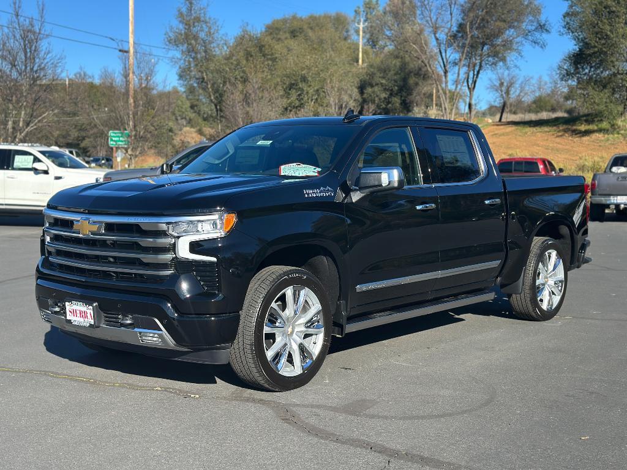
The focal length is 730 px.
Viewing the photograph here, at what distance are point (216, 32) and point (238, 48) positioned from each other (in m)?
1.58

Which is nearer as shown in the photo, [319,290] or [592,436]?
[592,436]

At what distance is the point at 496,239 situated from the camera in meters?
6.95

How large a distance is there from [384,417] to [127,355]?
2485 mm

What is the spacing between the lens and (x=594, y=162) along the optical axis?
3456 centimetres

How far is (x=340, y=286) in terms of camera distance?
18.2 ft

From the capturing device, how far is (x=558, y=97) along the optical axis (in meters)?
68.9

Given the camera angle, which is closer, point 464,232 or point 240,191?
point 240,191

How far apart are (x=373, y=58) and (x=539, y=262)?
5451cm

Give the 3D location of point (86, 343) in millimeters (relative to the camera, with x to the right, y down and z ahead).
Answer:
(-1780, 853, 5703)

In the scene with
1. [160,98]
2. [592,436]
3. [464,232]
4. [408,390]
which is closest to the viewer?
[592,436]

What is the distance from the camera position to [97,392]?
202 inches

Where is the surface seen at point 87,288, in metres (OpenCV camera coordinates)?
(-1.58, 0.37, 5.07)

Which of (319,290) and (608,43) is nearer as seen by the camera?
(319,290)

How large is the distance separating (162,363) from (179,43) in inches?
1578

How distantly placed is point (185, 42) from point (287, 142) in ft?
129

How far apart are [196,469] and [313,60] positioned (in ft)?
134

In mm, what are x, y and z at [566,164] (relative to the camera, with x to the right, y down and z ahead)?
(12629, -3528, 36250)

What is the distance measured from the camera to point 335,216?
541 cm

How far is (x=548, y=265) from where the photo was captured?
25.4ft

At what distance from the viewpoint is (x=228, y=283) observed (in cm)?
470

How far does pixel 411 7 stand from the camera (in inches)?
1654

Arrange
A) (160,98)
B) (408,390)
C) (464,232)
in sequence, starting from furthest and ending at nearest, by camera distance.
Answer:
(160,98)
(464,232)
(408,390)
